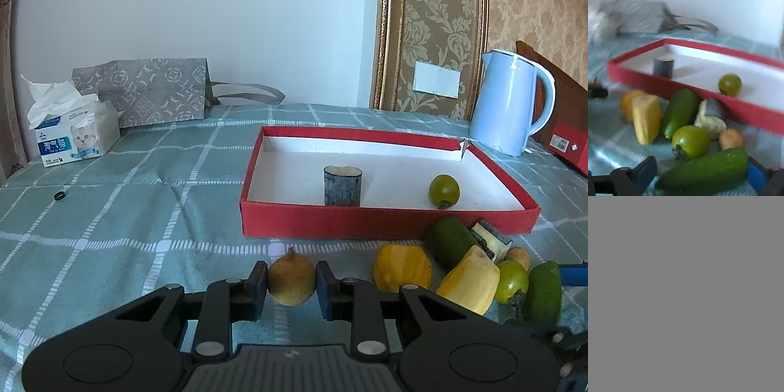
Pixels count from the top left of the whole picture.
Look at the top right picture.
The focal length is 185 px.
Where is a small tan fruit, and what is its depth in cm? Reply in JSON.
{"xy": [731, 140], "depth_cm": 17.5}
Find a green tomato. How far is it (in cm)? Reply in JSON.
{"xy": [690, 142], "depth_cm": 16.1}
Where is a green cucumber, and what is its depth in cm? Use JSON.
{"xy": [705, 178], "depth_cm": 11.8}
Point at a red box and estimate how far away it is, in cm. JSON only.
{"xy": [755, 112], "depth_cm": 20.6}
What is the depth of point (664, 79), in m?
0.24
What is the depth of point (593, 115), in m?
0.22
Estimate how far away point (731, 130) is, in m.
0.18
